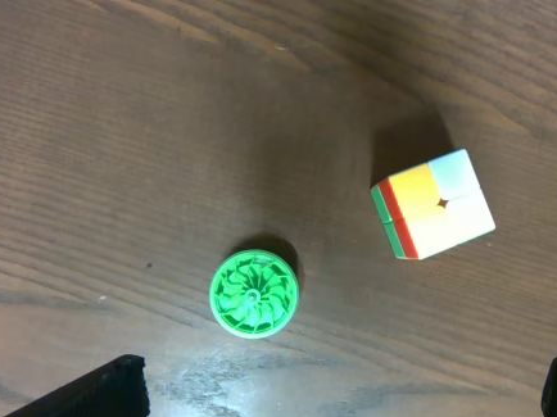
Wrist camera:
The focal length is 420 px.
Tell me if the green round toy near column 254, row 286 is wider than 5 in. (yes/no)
No.

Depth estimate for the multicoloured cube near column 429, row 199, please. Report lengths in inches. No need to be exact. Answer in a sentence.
In this image, the depth of the multicoloured cube near column 429, row 199 is roughly 9 in.

